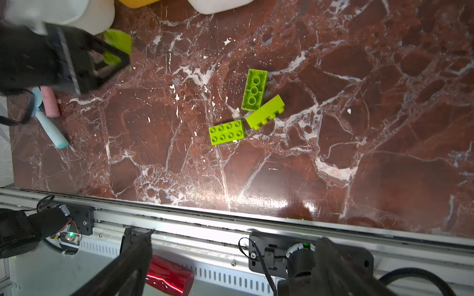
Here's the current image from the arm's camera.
Horizontal and vertical move so the jaws point at the green lego @ (255, 85)?
Answer:
Right by 1.9 inches, then up by 1.9 inches.
Along the approach direction, how far is the green lego @ (255, 85) past the fingertips?
Answer:
9.5 inches.
